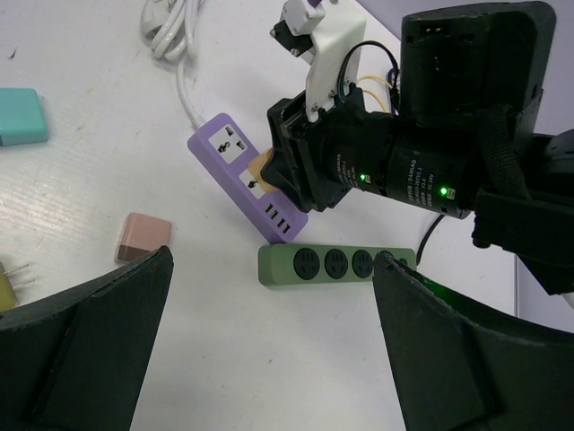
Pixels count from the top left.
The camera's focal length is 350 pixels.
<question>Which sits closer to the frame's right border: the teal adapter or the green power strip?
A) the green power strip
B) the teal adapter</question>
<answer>A)</answer>
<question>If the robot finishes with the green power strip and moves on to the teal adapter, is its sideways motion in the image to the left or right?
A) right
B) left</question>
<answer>B)</answer>
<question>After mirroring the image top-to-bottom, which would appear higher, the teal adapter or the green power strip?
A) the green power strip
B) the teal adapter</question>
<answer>A)</answer>
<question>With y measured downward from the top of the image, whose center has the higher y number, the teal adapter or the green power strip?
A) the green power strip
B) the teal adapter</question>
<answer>A)</answer>
